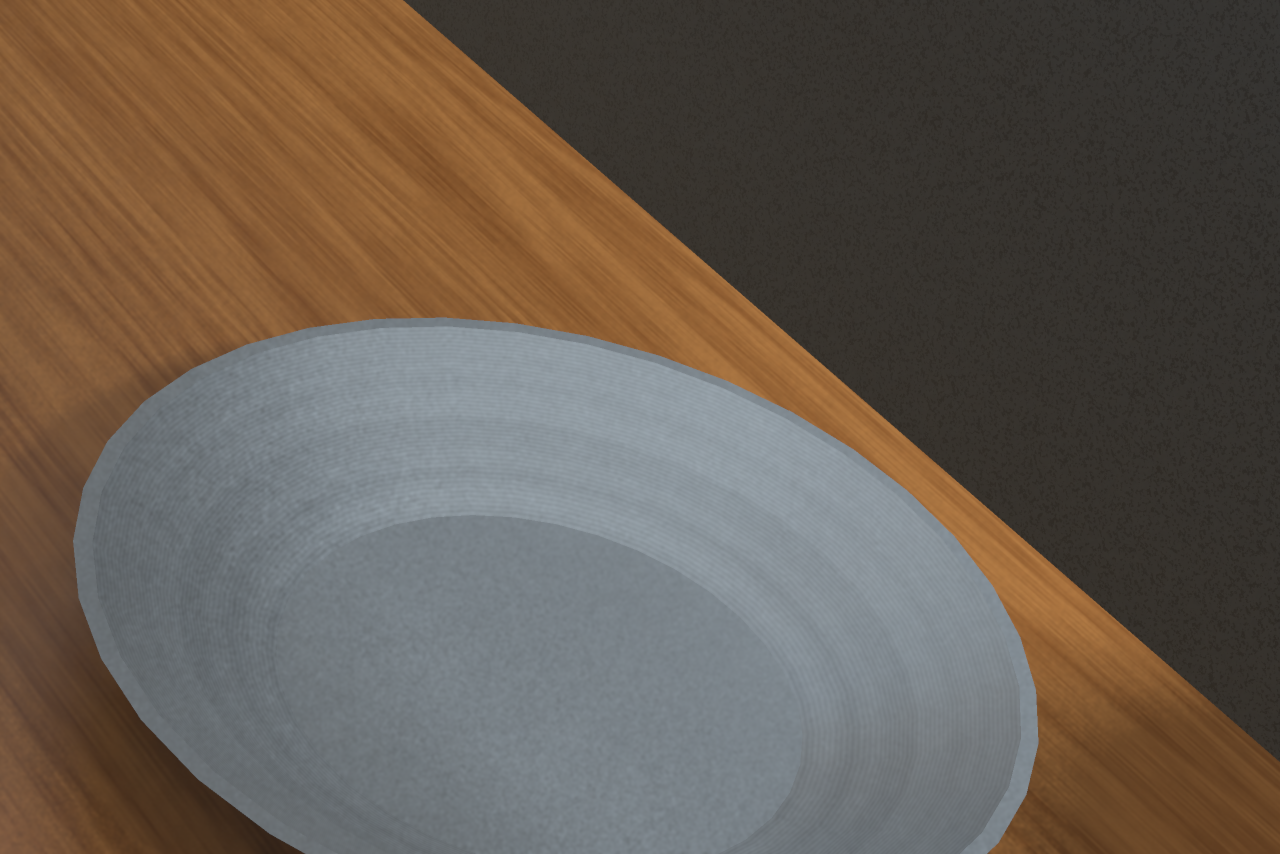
- the plate at pixel column 543, row 607 depth estimate: 45.0 centimeters.
- farther from lens, point column 311, row 634 or point column 245, row 318: Point column 245, row 318.
- sensor-to-point column 410, row 336 distance: 47.7 centimeters.
- point column 1056, row 666 camera distance: 48.2 centimeters.
- camera depth of point column 162, row 524: 42.2 centimeters.
- point column 1008, row 580 depth value: 50.1 centimeters.
- camera range to point column 1210, row 133: 79.0 centimeters.
